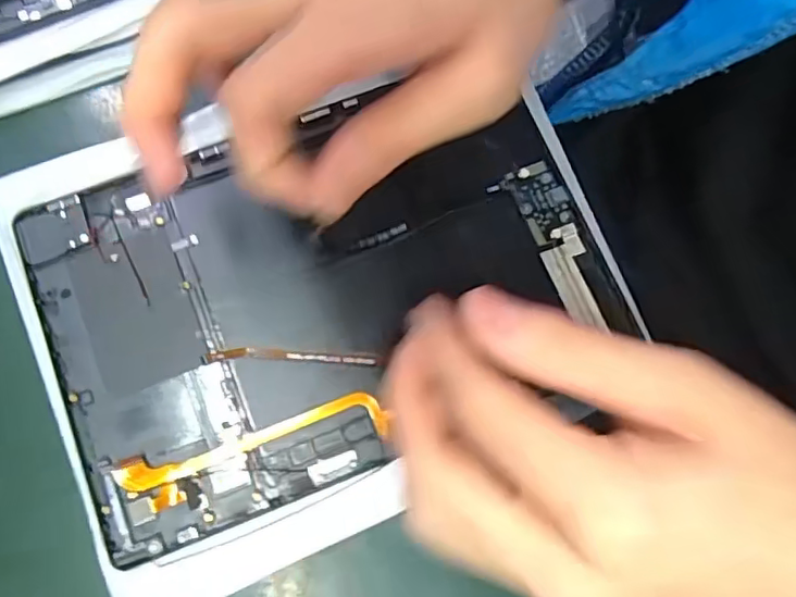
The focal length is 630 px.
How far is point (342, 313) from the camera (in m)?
0.269
